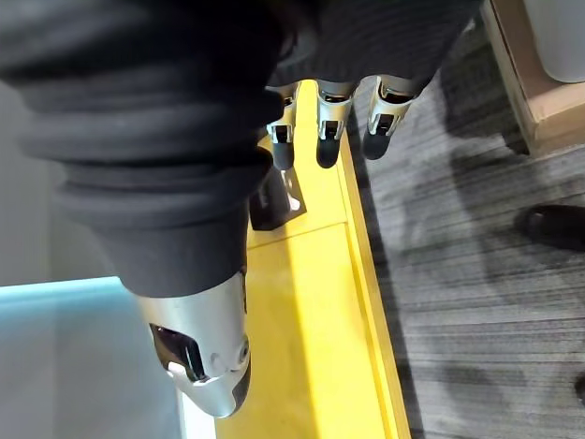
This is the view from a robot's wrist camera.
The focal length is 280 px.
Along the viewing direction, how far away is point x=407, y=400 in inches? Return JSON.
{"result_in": 23.7}

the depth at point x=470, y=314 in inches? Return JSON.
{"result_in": 21.8}

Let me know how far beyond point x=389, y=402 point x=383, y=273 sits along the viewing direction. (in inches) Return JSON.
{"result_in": 9.1}

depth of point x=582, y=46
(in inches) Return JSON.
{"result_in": 10.0}

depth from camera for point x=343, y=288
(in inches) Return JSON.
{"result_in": 18.8}

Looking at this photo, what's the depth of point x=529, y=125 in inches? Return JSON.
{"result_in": 15.2}

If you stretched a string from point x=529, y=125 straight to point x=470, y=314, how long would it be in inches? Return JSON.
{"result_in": 13.9}

